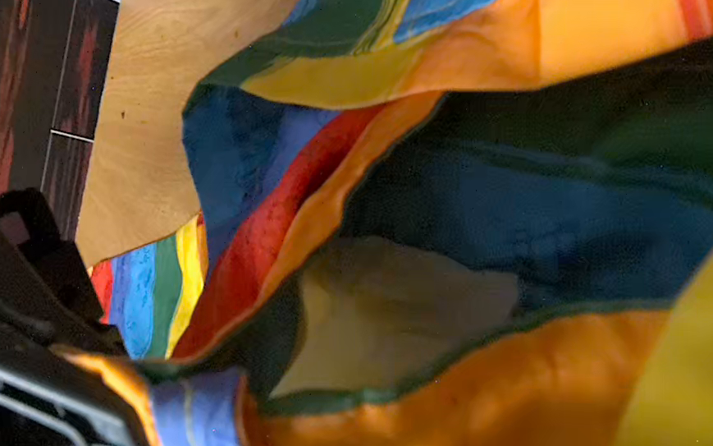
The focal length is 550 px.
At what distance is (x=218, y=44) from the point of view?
0.342 meters

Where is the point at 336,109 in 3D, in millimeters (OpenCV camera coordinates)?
(-7, -29, 157)

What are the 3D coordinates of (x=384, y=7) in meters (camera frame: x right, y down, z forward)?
(0.006, -0.061, 0.177)

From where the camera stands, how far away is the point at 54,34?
62.2 cm

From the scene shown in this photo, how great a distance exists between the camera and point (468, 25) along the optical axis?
141mm

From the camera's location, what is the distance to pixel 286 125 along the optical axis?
0.597 ft

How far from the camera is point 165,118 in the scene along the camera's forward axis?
40.0cm

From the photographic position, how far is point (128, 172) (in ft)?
1.522

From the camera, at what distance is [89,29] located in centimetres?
64.8

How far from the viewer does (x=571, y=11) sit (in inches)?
4.73

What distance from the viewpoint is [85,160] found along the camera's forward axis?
673 mm

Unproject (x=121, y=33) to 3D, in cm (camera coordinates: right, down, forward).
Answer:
(-26.6, -20.1, 58.2)
